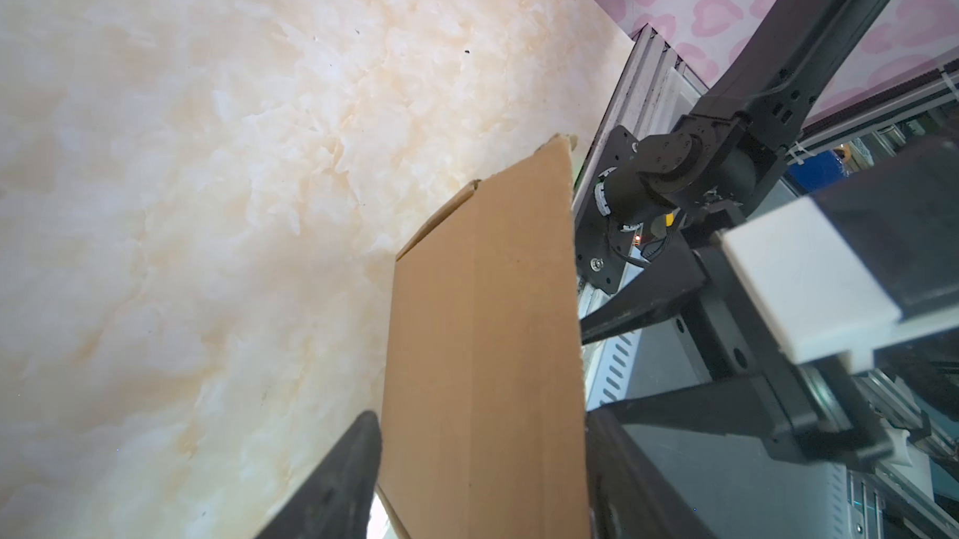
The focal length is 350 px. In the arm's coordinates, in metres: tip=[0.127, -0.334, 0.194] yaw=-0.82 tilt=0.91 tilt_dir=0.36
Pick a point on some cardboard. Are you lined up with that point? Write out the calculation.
Cardboard: at (483, 475)
Spot straight below the gripper: (369, 388)
Error right in the picture ~ 0.010 m
Error up in the picture ~ -0.017 m
Picture right, in the arm's axes = (cos(yaw), sin(yaw)) = (cos(-0.82), sin(-0.82)) = (0.682, -0.731)
Picture up, in the arm's axes = (-sin(yaw), cos(yaw)) = (0.731, 0.682)
Move = error right * picture right + error up * picture up = 0.010 * (0.682, -0.731) + (-0.017) * (0.731, 0.682) = (-0.006, -0.019) m
Goal = tip + move = (0.127, -0.334) + (-0.006, -0.019) = (0.121, -0.353) m
Distance to move = sqrt((-0.006)**2 + (-0.019)**2) = 0.01992 m
Lined up (within 0.02 m)? 0.01992 < 0.02, so yes
